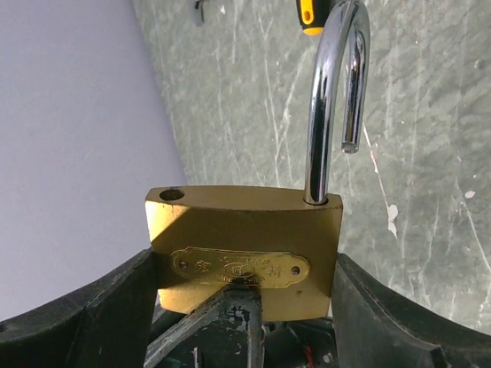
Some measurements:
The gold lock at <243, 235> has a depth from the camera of thirteen centimetres.
